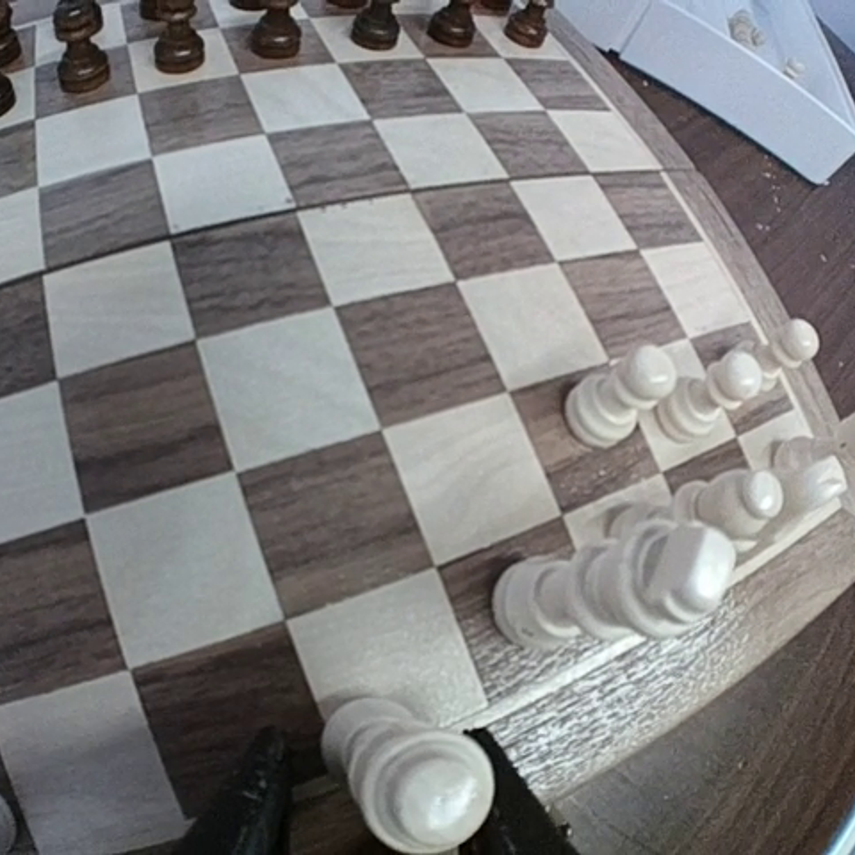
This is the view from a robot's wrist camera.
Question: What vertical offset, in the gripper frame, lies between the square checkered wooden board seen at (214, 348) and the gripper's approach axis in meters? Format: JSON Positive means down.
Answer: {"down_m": -0.055}

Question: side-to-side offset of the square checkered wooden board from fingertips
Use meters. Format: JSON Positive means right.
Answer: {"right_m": -0.034}

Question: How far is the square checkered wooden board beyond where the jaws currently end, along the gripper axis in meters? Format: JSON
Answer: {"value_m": 0.055}

